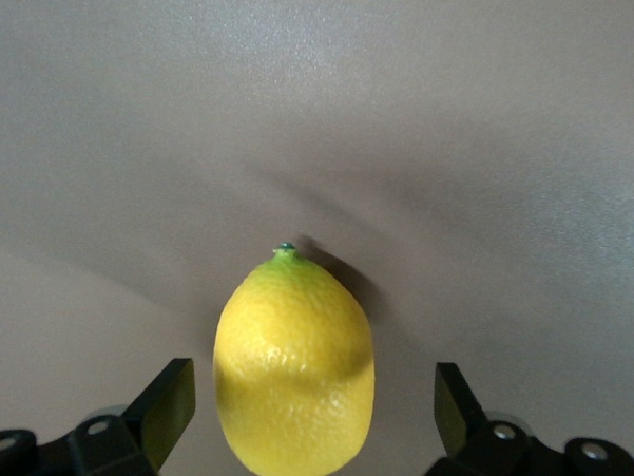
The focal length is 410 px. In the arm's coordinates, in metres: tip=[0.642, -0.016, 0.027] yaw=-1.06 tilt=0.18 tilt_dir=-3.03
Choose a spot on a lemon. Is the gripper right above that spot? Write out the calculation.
Lemon: pixel (293, 367)
Spot straight below the gripper: (315, 381)
Offset right in the picture ≈ -0.002 m
Offset up in the picture ≈ 0.024 m
Picture right, in the arm's axes = (cos(yaw), sin(yaw)) = (cos(-1.06), sin(-1.06)) = (0.489, -0.872)
Picture up, in the arm's axes = (-sin(yaw), cos(yaw)) = (0.872, 0.489)
Move = offset right × picture right + offset up × picture up = -0.002 × (0.489, -0.872) + 0.024 × (0.872, 0.489) = (0.020, 0.013) m
Goal = tip + move = (0.642, -0.016) + (0.020, 0.013) = (0.662, -0.003) m
Distance to move = √(0.020² + 0.013²) = 0.024 m
Lined up (within 0.02 m)? 0.024 ≥ 0.02, so no
